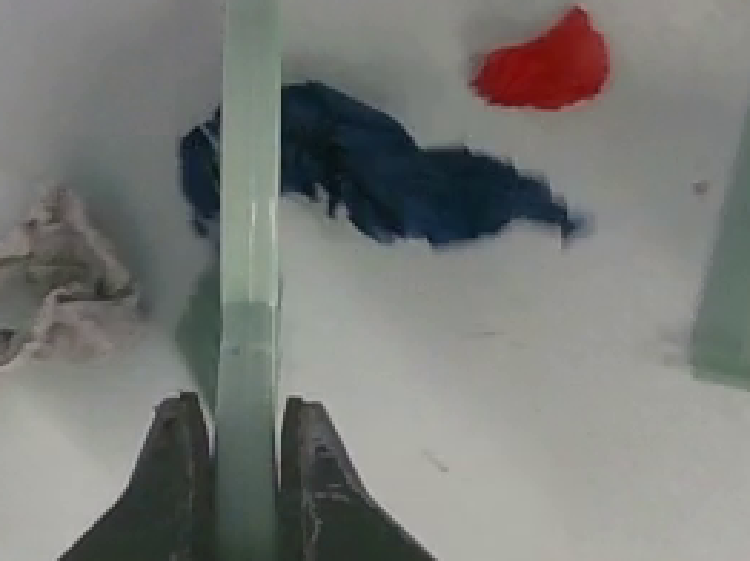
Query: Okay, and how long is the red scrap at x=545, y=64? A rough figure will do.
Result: approx. 3 cm
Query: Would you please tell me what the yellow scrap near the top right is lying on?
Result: It's red, on a whitish surface.
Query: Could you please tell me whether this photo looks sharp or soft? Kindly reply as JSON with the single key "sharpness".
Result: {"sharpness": "soft"}
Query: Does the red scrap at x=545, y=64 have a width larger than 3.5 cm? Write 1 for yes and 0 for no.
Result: 0
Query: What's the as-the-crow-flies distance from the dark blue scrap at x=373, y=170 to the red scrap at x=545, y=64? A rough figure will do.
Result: approx. 5 cm
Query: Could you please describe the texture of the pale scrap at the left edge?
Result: Crumpled and wrinkled.
